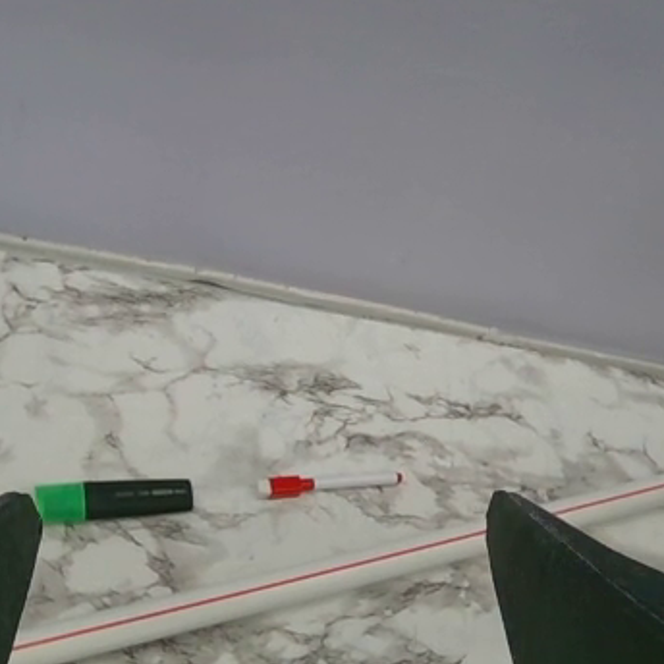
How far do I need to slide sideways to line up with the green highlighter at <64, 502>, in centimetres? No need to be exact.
left: 14

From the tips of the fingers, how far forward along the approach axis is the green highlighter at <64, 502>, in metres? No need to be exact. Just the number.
0.19

